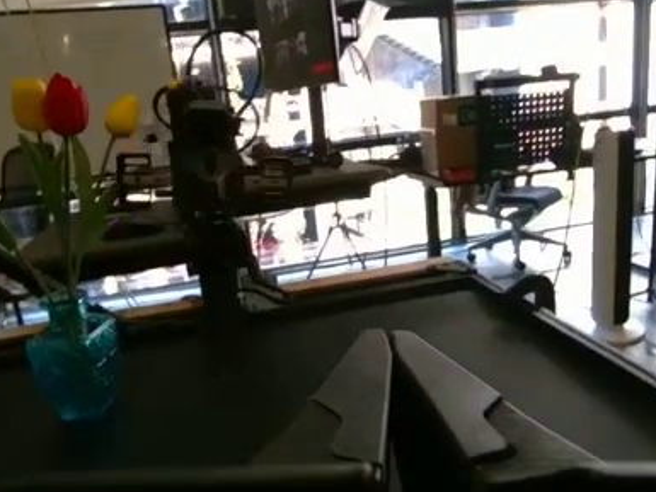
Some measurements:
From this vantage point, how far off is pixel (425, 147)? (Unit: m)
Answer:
2.70 meters
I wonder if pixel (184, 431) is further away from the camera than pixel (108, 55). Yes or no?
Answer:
no
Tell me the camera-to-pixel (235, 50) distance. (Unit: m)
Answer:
3.68 meters
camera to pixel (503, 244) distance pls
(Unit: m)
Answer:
3.96 meters
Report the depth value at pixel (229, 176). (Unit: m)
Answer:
0.58 meters
